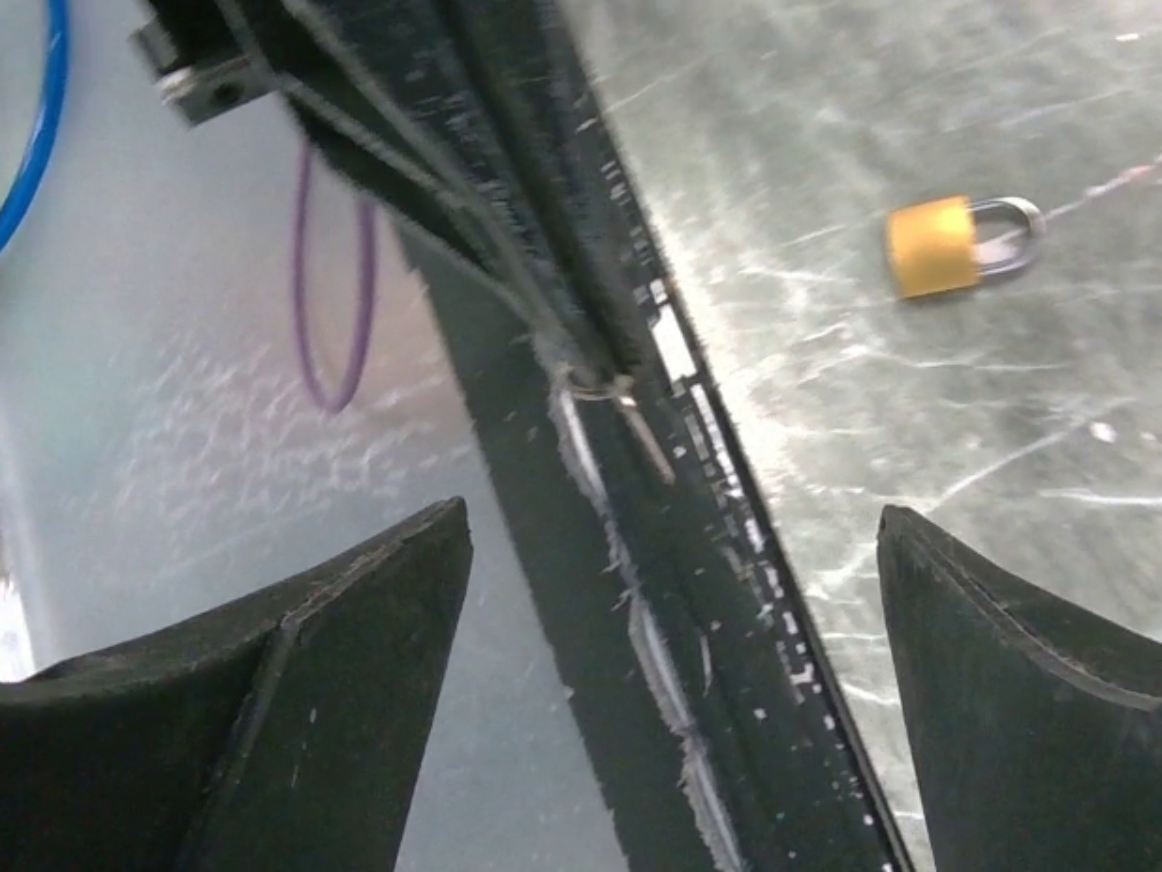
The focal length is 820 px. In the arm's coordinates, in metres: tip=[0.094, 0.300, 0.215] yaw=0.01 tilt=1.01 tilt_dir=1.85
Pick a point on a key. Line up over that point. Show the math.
Key: at (651, 446)
Spot straight below the gripper: (880, 503)
Gap right in the image: about -0.103 m
Gap up in the image: about 0.025 m
Image right, in the arm's axes = (cos(yaw), sin(yaw)) = (cos(0.01), sin(0.01)) = (1.000, 0.010)
Image up, in the arm's axes = (-sin(yaw), cos(yaw)) = (-0.010, 1.000)
Move = gap right * image right + gap up * image up = -0.103 * (1.000, 0.010) + 0.025 * (-0.010, 1.000) = (-0.103, 0.024) m
Target = tip + move = (0.094, 0.300) + (-0.103, 0.024) = (-0.009, 0.324) m
Distance to move = sqrt((-0.103)^2 + 0.024^2) = 0.106 m
Lined up to begin with (within 0.02 m)? 0.106 >= 0.02, so no
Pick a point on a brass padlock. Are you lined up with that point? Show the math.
Brass padlock: at (952, 247)
Spot straight below the gripper: (880, 503)
Gap right in the image: about 0.032 m
Gap up in the image: about 0.100 m
Image right, in the arm's axes = (cos(yaw), sin(yaw)) = (cos(0.01), sin(0.01)) = (1.000, 0.010)
Image up, in the arm's axes = (-sin(yaw), cos(yaw)) = (-0.010, 1.000)
Move = gap right * image right + gap up * image up = 0.032 * (1.000, 0.010) + 0.100 * (-0.010, 1.000) = (0.031, 0.100) m
Target = tip + move = (0.094, 0.300) + (0.031, 0.100) = (0.125, 0.400) m
Distance to move = sqrt(0.031^2 + 0.100^2) = 0.105 m
Lined up (within 0.02 m)? 0.105 >= 0.02, so no
